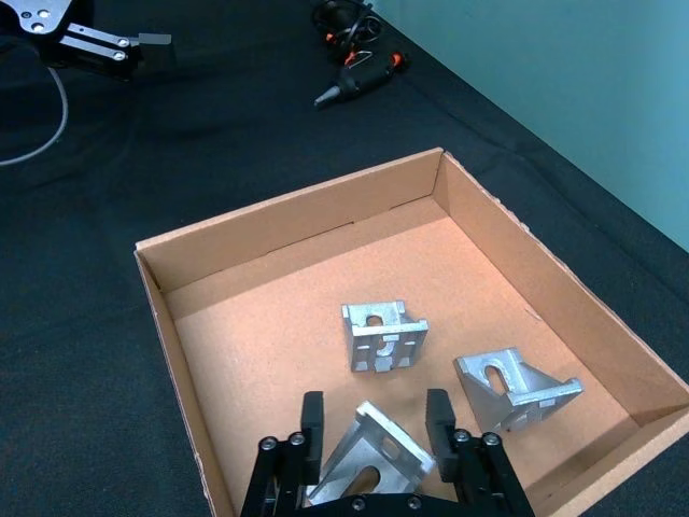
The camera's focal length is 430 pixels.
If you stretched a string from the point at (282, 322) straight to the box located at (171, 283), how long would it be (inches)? Approximately 2.7 inches
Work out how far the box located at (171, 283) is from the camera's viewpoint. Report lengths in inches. Approximately 9.7 inches
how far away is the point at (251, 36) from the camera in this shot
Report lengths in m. Approximately 0.457 metres
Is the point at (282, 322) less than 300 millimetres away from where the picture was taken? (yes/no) Yes
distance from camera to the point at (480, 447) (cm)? Approximately 13.3 centimetres
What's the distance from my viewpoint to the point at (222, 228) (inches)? Approximately 9.4 inches
